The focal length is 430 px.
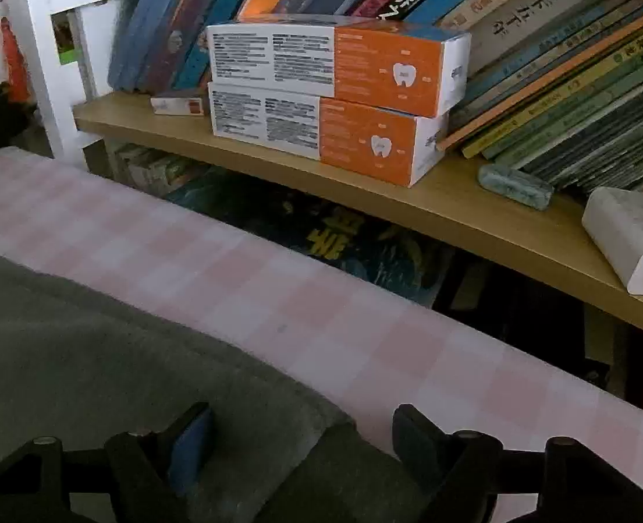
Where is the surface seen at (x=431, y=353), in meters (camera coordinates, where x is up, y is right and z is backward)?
(-0.040, 0.049, -0.187)

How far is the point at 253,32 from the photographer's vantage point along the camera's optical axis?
221 mm

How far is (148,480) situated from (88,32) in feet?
1.48

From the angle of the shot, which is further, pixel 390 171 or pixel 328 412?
pixel 390 171

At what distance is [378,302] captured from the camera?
0.21m

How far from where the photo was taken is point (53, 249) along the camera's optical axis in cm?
25.7

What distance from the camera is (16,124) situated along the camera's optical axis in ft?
1.60

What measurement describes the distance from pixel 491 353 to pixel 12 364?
21.4 centimetres

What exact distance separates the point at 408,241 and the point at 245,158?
15.2cm

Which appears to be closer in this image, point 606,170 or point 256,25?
point 606,170

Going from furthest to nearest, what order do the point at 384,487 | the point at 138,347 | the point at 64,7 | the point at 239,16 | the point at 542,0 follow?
the point at 64,7, the point at 239,16, the point at 542,0, the point at 138,347, the point at 384,487

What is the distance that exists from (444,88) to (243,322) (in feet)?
0.49

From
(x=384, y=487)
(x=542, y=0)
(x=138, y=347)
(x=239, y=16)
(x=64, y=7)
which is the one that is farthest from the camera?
(x=64, y=7)

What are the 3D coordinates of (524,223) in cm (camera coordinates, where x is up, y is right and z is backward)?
(2.1, 10.2, -20.3)

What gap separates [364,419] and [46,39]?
406mm

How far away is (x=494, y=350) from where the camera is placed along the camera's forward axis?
18.7 cm

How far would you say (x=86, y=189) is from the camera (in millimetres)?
321

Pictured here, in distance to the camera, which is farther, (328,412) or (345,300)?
(345,300)

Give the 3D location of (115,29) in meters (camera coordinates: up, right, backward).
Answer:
(0.259, -0.216, -0.385)

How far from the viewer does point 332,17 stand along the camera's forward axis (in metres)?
0.23

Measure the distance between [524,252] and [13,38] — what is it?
0.58 meters

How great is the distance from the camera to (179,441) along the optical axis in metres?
0.10

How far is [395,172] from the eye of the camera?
223 mm
